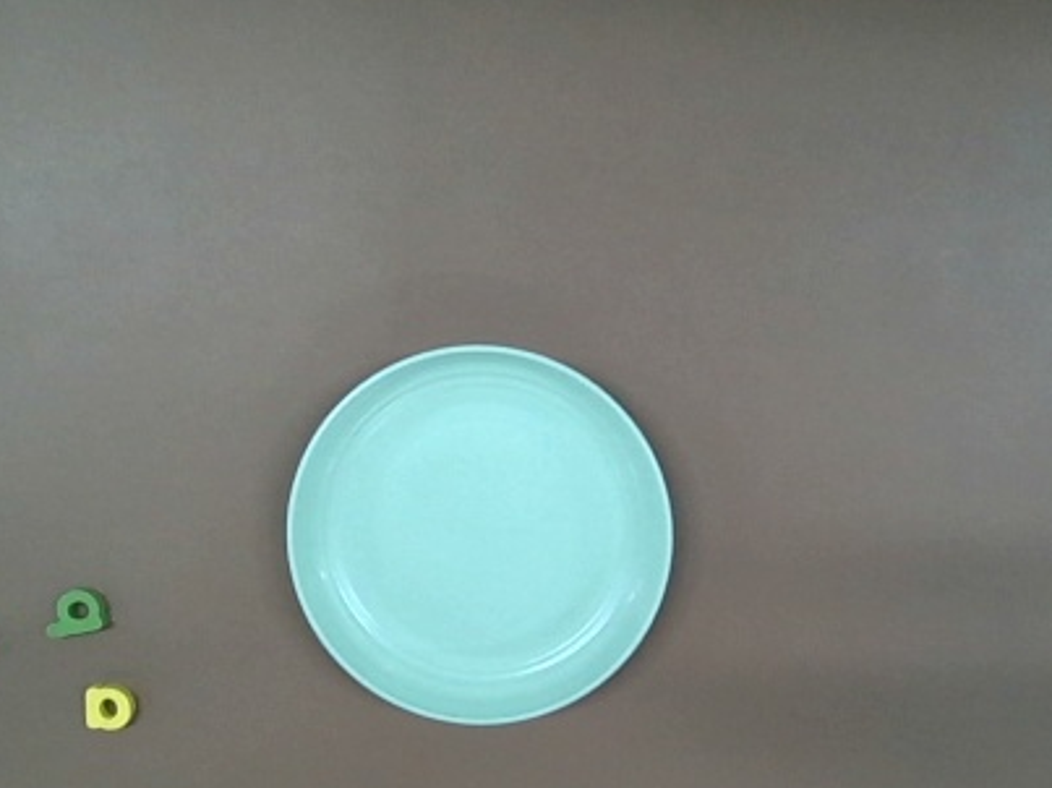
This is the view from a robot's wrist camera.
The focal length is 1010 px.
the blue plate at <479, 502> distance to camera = 21.1 inches
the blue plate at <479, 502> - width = 7.8 inches
